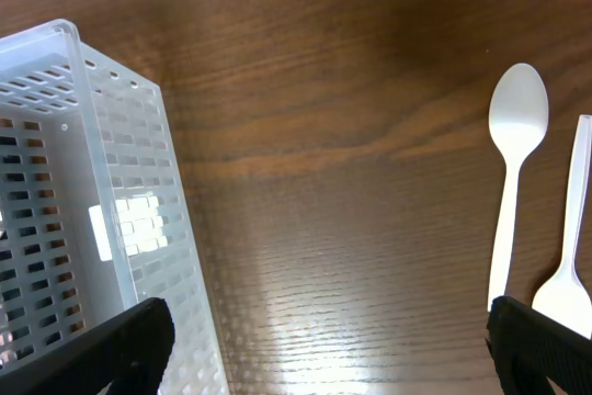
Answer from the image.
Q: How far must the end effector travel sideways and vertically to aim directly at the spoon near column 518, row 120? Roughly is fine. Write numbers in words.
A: Right by five inches, up by one inch
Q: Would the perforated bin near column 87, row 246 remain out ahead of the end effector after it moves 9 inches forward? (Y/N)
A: N
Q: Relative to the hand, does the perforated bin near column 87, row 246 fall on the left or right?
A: Left
